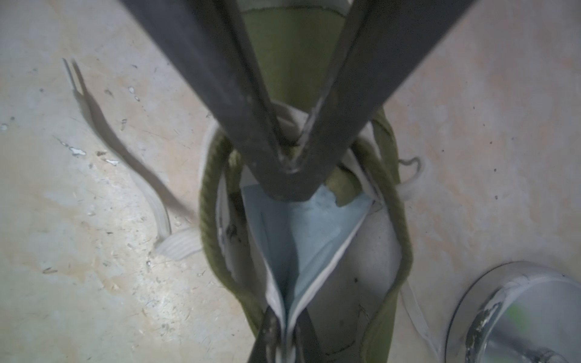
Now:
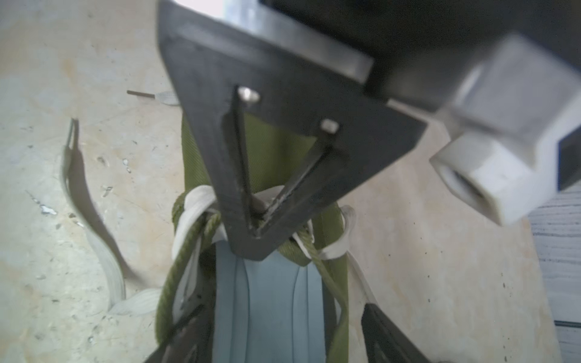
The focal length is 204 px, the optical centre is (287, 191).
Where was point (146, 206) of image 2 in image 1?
[164, 134]
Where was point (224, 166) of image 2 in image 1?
moved
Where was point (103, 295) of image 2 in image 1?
[147, 224]
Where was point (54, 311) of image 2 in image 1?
[111, 242]
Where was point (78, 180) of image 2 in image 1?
[94, 117]
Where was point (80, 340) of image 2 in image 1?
[140, 264]
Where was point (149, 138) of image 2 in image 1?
[148, 59]
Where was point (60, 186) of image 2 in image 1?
[81, 126]
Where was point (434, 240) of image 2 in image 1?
[502, 126]
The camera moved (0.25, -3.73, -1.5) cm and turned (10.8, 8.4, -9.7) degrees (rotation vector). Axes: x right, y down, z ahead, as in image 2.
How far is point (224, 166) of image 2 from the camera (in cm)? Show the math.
Same point in image 1: it moved, so can't triangulate
Depth by eye ≈ 5.5 cm
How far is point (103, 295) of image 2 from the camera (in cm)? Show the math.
Same point in image 1: (147, 224)
Lens distortion: small, but non-square pixels can throw off triangulation
Depth by eye ≈ 13.8 cm
